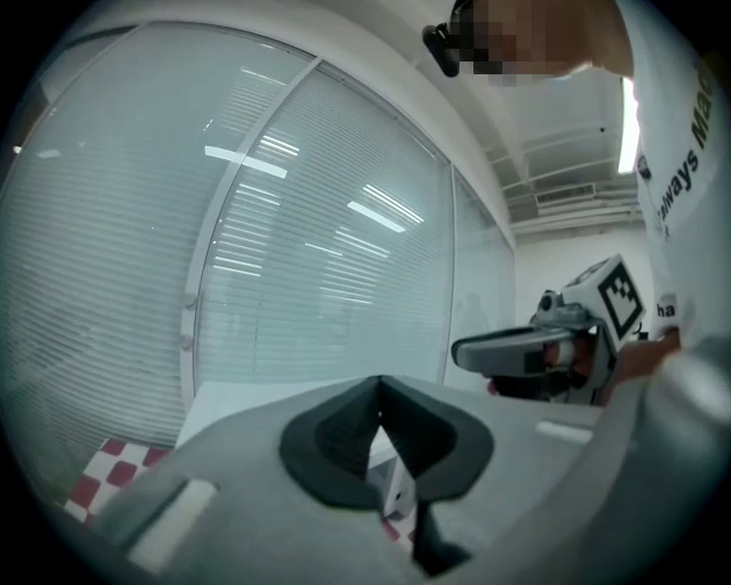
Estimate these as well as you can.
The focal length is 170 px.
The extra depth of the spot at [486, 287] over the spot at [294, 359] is 84.1cm.
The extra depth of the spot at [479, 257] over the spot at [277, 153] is 79.9cm.
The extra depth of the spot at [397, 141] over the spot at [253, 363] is 33.2cm.
